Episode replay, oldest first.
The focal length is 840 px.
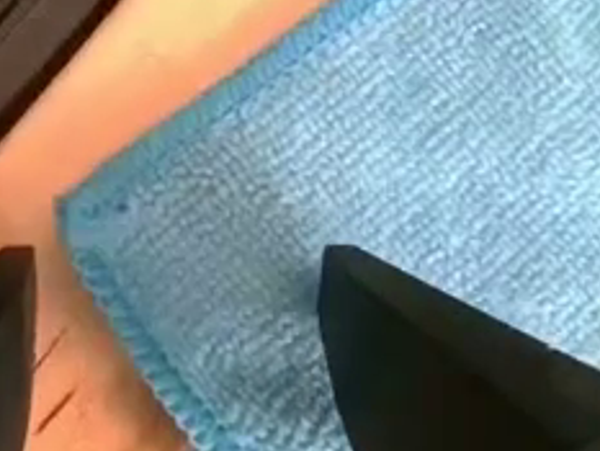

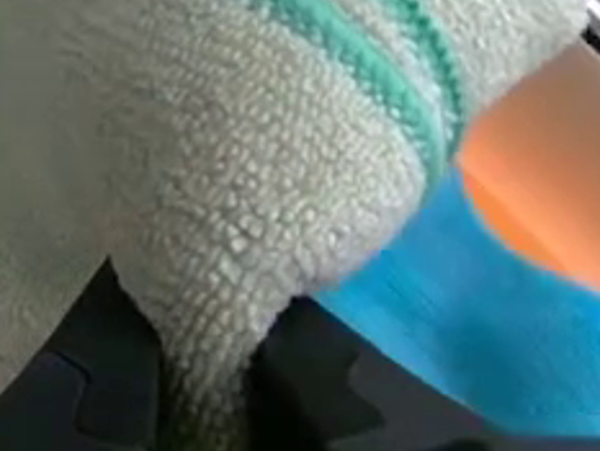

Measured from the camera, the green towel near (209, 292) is 3.1 in away.
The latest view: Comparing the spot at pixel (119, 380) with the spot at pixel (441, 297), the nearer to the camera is the spot at pixel (119, 380).
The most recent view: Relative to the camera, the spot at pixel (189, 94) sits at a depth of 3.4 in.
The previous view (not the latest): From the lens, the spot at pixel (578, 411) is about 2.9 in away.
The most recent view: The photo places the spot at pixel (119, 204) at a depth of 3.4 in.
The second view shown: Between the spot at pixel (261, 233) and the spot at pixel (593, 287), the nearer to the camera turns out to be the spot at pixel (261, 233).
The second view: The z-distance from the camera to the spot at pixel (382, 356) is 3.1 in.
